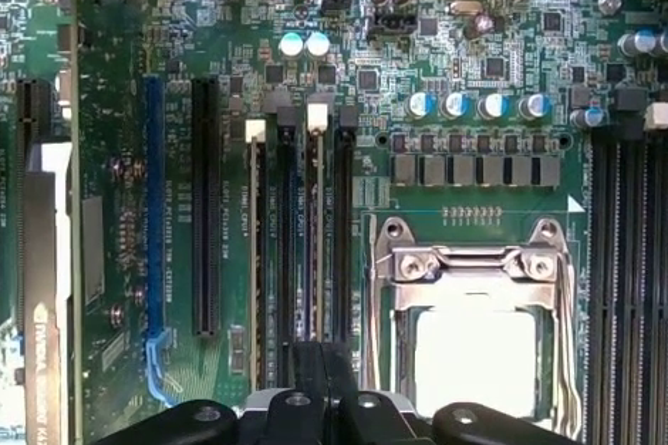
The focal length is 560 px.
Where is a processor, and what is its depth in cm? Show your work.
Pixel: (475, 360)
Endpoints: (415, 361), (535, 361)
Size in the image = 535 - 415 = 120 px
Actual size ≈ 4.3 cm
Depth = focal length * actual size / size in the image = 560 * 4.3 / 120 = 20.1 cm
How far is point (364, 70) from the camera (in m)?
0.20
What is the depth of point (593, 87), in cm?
20.2
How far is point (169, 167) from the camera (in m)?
0.20
